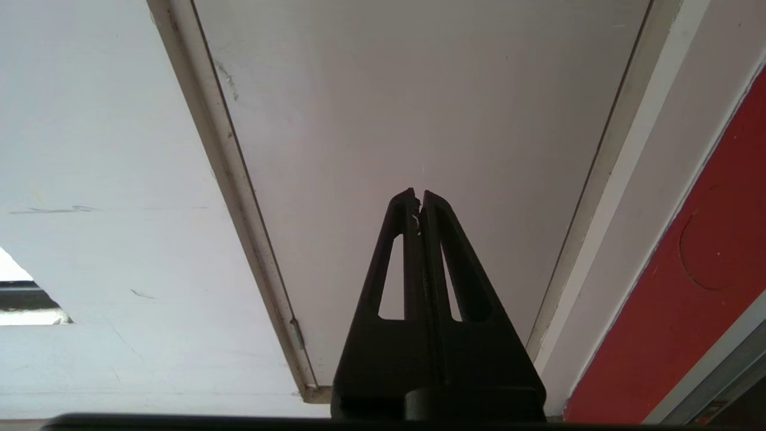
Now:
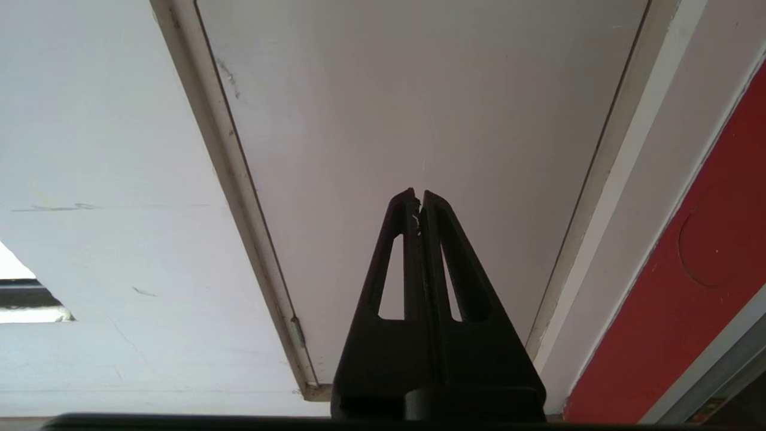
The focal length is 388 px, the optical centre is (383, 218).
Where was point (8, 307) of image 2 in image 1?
[6, 310]
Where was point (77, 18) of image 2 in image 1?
[74, 20]
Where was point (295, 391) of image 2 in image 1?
[295, 393]
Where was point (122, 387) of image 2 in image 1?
[121, 389]
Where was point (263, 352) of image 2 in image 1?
[262, 354]
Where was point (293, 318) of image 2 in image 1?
[292, 320]
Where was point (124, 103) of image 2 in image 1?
[121, 105]
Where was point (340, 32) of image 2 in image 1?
[339, 33]
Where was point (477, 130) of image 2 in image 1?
[477, 131]
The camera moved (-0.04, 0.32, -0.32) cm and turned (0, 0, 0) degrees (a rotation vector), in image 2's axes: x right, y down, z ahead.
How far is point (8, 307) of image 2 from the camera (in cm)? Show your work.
Match in image 1: (6, 310)
Lens distortion: small
With the camera's turn undone = (6, 310) rotated by (0, 0, 0) degrees = (6, 310)
Shift in y = 310 - 307 = 3 px, too small to triangulate
Depth by eye: about 80.8 cm
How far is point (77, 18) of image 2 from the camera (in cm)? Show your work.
Match in image 1: (74, 20)
Lens distortion: small
With the camera's turn undone = (74, 20) rotated by (0, 0, 0) degrees = (74, 20)
Shift in x = 74 - 77 = -3 px, too small to triangulate
Depth by eye: about 41.3 cm
